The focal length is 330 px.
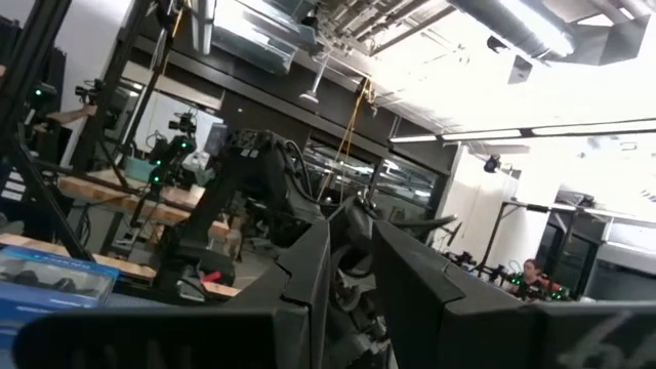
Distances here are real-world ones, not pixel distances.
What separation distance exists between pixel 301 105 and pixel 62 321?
4.755m

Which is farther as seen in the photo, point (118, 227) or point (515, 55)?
point (515, 55)

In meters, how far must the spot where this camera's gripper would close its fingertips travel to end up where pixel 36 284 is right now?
0.585

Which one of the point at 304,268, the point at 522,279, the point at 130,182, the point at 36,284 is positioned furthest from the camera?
the point at 522,279

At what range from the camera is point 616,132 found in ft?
7.811

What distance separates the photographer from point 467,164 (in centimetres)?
478.5

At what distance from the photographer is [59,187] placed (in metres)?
1.439

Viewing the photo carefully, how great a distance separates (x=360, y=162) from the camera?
4.878 metres

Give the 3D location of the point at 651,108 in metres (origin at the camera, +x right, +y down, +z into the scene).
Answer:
(2.552, -0.575, 2.592)

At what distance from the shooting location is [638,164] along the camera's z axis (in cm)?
355.2

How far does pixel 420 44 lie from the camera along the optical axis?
325.1 centimetres

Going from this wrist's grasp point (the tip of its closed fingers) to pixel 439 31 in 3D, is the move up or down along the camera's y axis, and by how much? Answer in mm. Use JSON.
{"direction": "up", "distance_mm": 1366}

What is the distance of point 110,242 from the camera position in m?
2.218

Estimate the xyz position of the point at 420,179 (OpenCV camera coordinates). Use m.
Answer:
(1.433, -0.027, 5.059)

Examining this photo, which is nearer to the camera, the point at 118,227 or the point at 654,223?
the point at 118,227

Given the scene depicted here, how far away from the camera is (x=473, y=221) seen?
4422 millimetres

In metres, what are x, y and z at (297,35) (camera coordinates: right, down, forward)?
(-0.304, -1.563, 3.553)

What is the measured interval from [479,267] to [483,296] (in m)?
4.333

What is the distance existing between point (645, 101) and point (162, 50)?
420.9 centimetres

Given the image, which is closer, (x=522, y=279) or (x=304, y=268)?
(x=304, y=268)

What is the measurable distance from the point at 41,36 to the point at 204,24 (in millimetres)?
3417

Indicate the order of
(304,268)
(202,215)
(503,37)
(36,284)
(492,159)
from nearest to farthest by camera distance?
(304,268), (36,284), (202,215), (503,37), (492,159)

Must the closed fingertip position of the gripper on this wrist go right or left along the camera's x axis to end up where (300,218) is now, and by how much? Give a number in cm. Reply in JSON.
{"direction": "left", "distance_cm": 4.3}

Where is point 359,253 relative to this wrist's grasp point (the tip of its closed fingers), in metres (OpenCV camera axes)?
(0.026, 0.061, 0.259)

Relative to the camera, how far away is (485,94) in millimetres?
3590

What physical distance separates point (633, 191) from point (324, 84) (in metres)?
4.058

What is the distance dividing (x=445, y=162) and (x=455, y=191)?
564 mm
